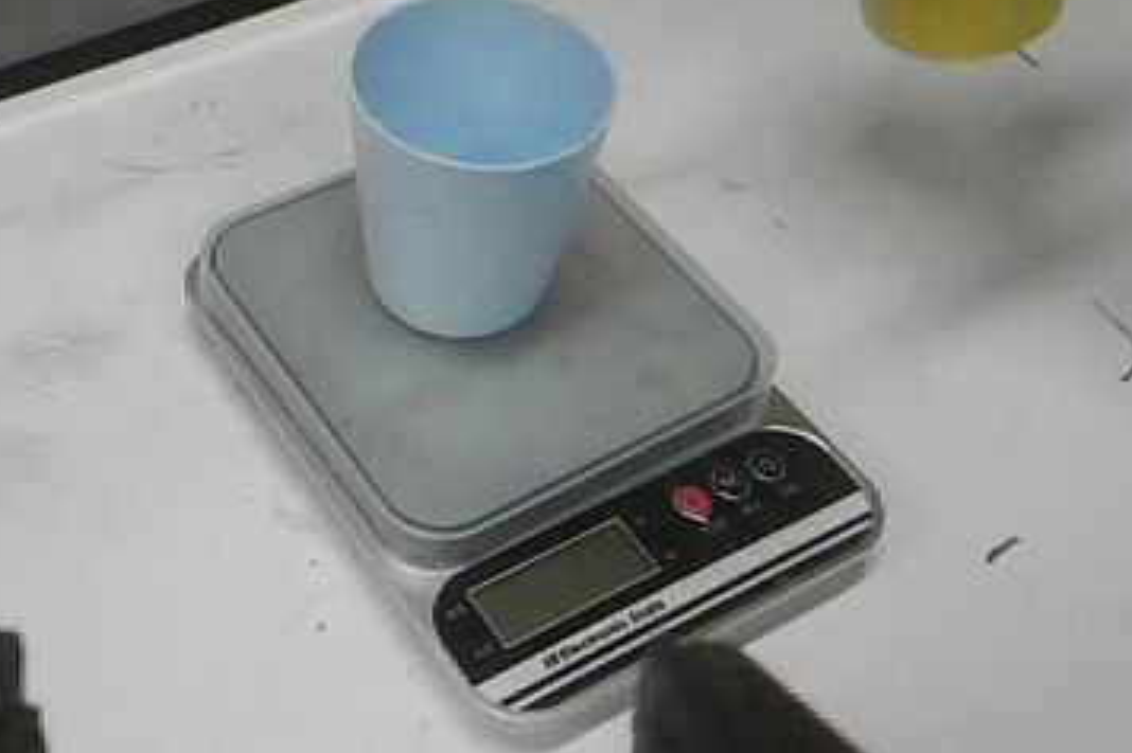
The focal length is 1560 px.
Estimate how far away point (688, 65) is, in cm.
63.4
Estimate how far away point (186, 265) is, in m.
0.549
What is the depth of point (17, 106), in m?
0.600
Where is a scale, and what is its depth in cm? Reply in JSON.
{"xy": [580, 487], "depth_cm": 45.1}
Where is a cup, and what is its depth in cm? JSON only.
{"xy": [478, 93], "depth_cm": 46.8}
